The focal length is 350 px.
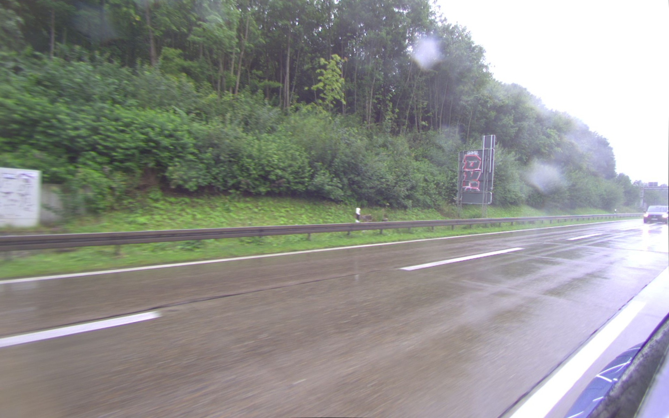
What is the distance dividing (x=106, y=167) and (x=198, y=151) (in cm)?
347

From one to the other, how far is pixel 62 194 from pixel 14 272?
5808mm

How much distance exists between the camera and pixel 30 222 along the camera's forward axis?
10148 millimetres

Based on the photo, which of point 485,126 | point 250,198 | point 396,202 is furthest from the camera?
point 485,126

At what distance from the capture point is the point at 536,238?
1624 cm

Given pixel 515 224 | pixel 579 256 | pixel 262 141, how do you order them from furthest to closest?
pixel 515 224
pixel 262 141
pixel 579 256

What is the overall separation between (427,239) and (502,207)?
2024 centimetres

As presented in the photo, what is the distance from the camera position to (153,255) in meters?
8.90

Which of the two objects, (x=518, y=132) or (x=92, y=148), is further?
(x=518, y=132)

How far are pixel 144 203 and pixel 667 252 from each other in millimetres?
18391

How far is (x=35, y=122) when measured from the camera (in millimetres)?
11968

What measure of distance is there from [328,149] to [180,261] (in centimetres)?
1112

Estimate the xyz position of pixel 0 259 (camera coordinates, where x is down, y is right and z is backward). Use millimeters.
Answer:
(1130, -7101, -7454)

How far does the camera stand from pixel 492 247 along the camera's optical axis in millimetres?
12404

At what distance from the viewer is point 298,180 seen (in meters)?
17.7

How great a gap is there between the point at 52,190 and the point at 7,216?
49.2 inches

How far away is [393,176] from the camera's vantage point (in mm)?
21132

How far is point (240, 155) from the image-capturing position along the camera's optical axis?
15556 mm

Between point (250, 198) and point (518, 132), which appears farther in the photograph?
point (518, 132)

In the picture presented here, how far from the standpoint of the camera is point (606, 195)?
5604 cm

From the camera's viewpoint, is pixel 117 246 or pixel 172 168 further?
pixel 172 168

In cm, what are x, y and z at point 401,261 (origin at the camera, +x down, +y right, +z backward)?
(144, 190, -910)

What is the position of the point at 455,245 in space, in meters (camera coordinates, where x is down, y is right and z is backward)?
(1.45, 4.73, -13.02)
